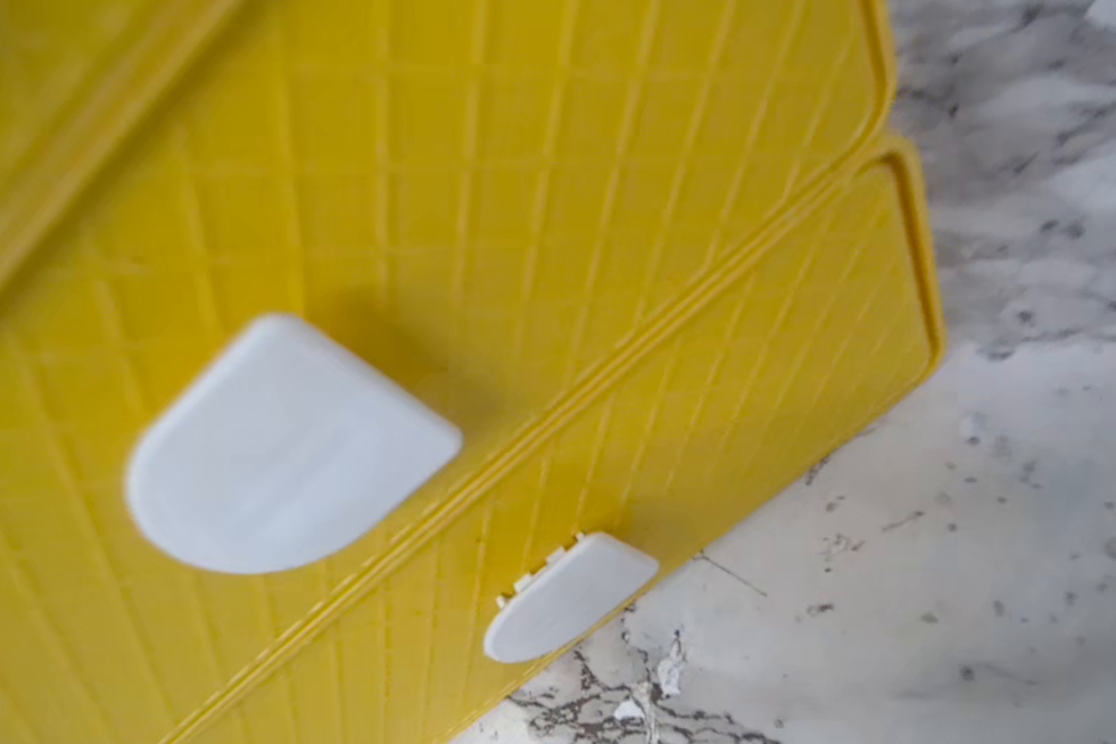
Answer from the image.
1. Not the length, the width: how wide is the white plastic tab handle at (296, 446)? No need to be exact.
~35 millimeters
2. What distance separates the white plastic tab handle at (296, 446) from the camera? No need to be exact.
~94 millimeters
3. distance from the white plastic tab handle at (296, 446) to the bottom drawer at (819, 337)? No need to be exact.
~96 millimeters
